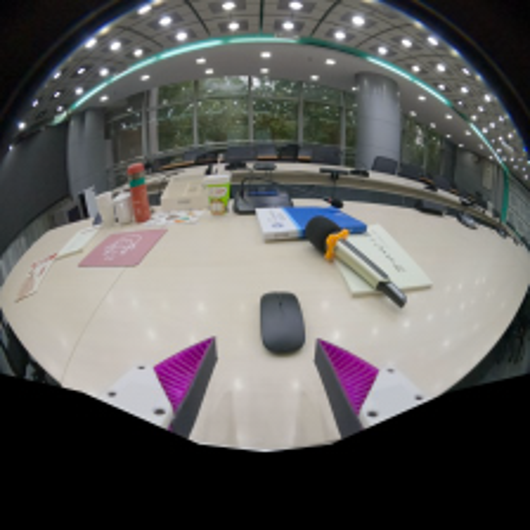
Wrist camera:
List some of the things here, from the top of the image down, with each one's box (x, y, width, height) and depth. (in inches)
black office chair: [279, 144, 21, 17], 106.4 in
black office chair: [312, 147, 29, 19], 111.0 in
black office chair: [298, 147, 14, 16], 148.8 in
black office chair: [371, 156, 26, 19], 113.6 in
red bottle: [128, 163, 23, 59], 23.9 in
black office chair: [397, 163, 29, 17], 117.8 in
black electronic device: [234, 189, 59, 26], 27.3 in
white mug: [114, 194, 18, 31], 24.0 in
black electronic device: [414, 199, 33, 16], 32.6 in
blue and white book: [256, 206, 111, 35], 21.1 in
black microphone: [305, 215, 102, 93], 16.4 in
cream notebook: [334, 225, 99, 71], 18.7 in
pink folder: [78, 230, 88, 37], 19.0 in
black computer mouse: [260, 291, 45, 62], 10.8 in

